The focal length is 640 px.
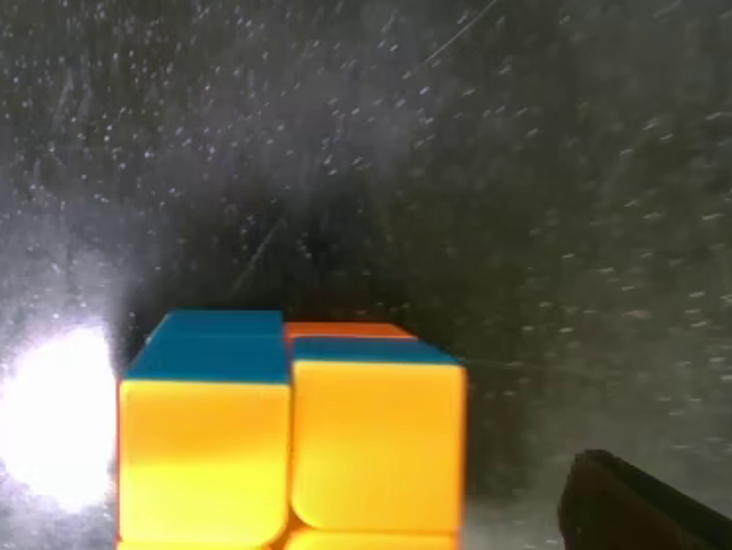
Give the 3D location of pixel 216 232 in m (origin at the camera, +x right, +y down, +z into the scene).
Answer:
(-0.033, -0.009, 0.139)

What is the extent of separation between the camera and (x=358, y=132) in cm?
14.2

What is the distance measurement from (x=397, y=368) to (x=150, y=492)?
1.56 inches

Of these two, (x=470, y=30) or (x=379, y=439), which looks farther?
(x=470, y=30)

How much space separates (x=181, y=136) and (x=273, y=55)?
2.7cm

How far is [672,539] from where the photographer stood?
81 millimetres

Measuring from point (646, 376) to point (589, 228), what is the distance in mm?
34

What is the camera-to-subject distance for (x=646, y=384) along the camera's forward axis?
150mm

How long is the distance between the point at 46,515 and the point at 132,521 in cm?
6.4

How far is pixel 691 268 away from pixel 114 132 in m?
0.129

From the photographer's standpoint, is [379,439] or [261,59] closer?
[379,439]

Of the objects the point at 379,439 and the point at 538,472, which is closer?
the point at 379,439

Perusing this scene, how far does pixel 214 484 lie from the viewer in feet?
0.294

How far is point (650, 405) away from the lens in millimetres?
150

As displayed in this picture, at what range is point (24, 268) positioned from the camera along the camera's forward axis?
0.442ft

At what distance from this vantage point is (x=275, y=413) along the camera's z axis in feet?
0.296

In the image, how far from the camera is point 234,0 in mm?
139

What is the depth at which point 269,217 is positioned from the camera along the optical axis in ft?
0.461

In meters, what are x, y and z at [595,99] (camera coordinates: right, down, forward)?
(0.049, -0.038, 0.147)

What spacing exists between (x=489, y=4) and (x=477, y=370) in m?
0.080

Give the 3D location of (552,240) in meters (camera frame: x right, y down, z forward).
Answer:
(0.039, -0.008, 0.147)
